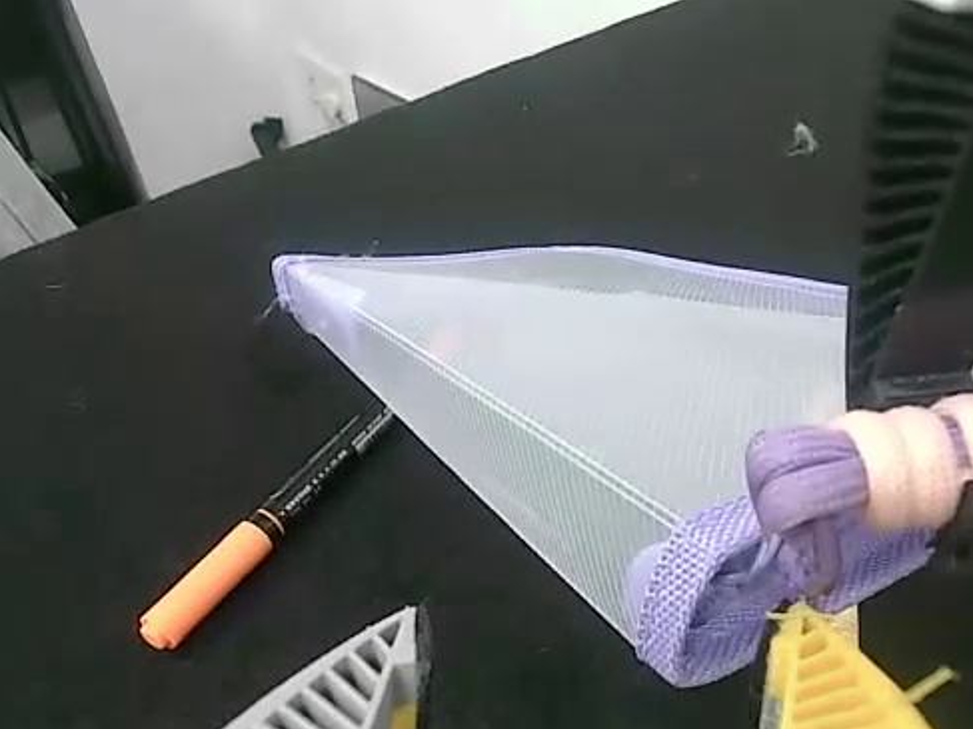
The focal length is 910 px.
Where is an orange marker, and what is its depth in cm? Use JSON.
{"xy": [250, 542], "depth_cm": 26.1}
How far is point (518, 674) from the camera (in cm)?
23.4
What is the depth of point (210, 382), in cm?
33.0
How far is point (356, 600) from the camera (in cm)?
25.5
